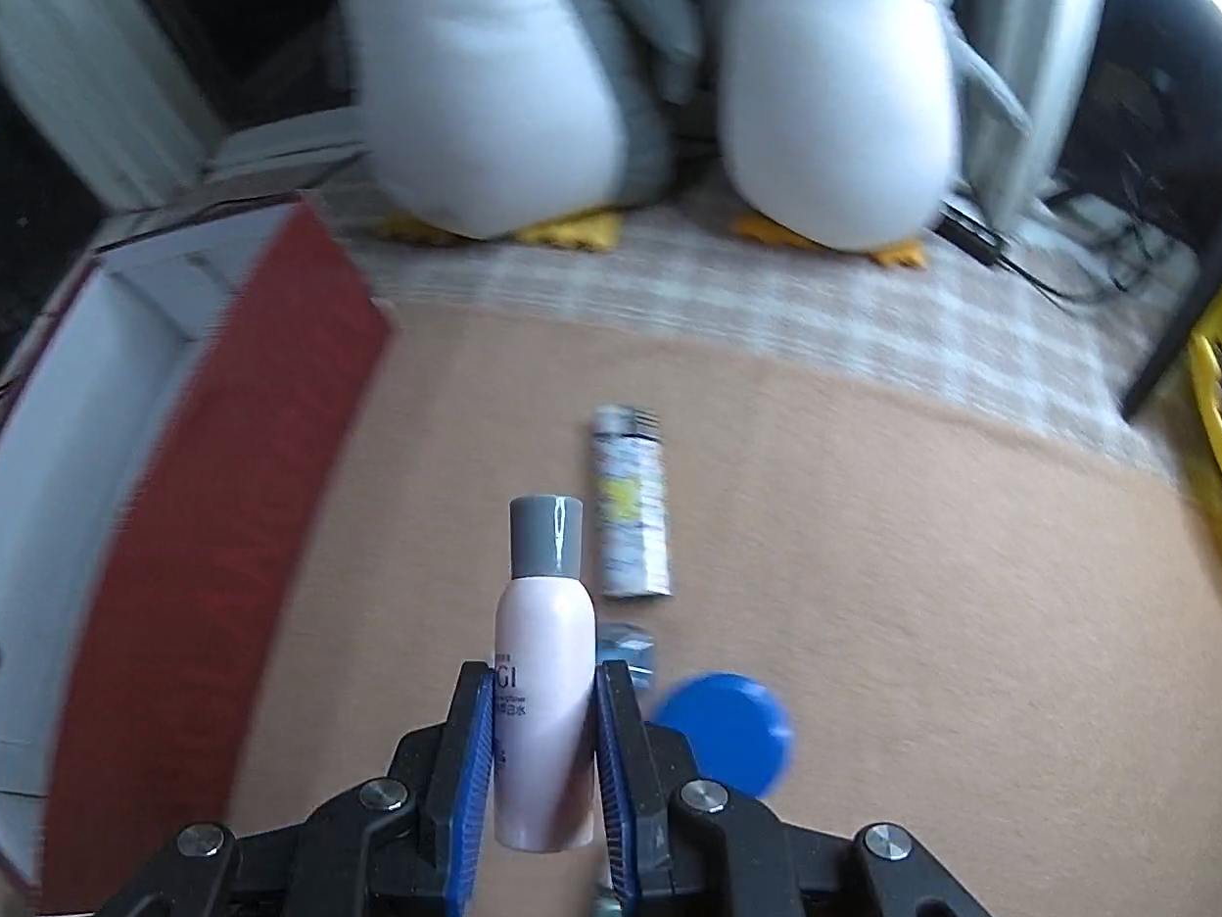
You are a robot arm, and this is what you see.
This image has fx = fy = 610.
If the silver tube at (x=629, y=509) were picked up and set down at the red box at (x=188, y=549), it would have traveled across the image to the left.
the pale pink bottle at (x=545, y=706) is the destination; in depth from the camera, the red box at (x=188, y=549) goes closer
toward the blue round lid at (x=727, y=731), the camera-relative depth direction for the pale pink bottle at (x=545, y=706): farther
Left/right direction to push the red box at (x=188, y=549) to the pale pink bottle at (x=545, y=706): right.
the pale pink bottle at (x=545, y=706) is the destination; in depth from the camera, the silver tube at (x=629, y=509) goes closer
